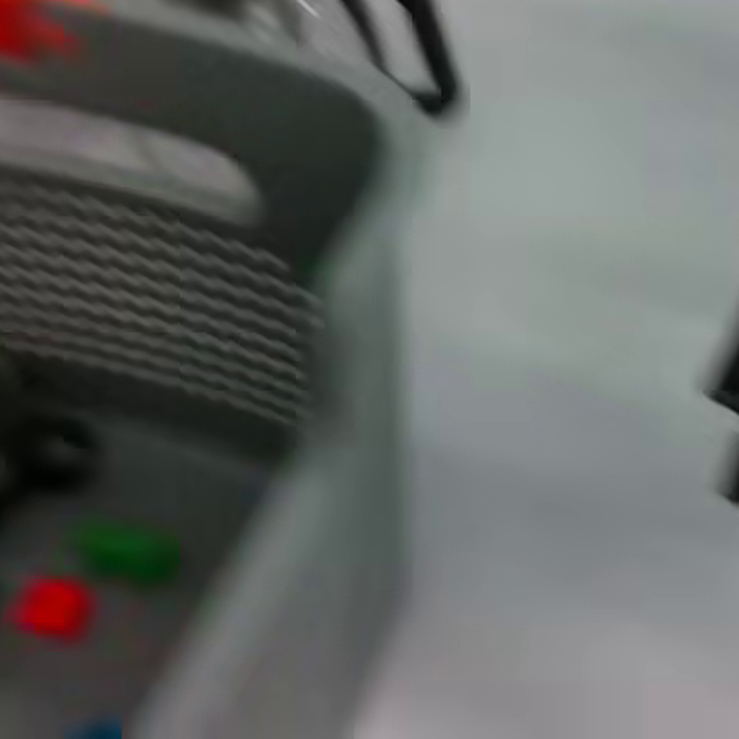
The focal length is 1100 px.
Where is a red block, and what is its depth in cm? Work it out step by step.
Location: (53, 607)
Edge pixels: (20, 601), (91, 615)
Apparent size = √((91 - 20)² + (615 - 601)²) = 72 px
Real size ≈ 2.6 cm
Distance = focal length · real size / apparent size = 1100 · 2.6 / 72 = 39.7 cm
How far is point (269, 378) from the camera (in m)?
0.386
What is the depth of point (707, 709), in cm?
36.4
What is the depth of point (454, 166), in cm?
55.8
